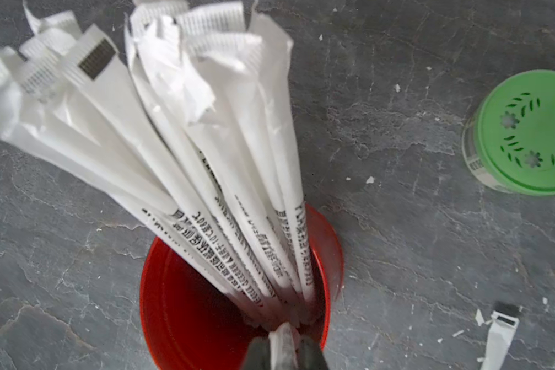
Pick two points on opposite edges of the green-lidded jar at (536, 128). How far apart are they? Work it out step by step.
True size ≈ 6.7 cm
Edges: (536, 70), (536, 195)
Size in the image = 195 - 70 = 125 px
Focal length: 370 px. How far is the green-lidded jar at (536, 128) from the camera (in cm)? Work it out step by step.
Depth = focal length * true size / size in the image = 370 * 6.7 / 125 = 19.8 cm
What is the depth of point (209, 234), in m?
0.150
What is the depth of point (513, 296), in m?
0.245
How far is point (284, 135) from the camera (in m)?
0.107
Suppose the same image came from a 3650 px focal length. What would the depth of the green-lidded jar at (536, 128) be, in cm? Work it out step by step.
Depth = focal length * true size / size in the image = 3650 * 6.7 / 125 = 195.6 cm
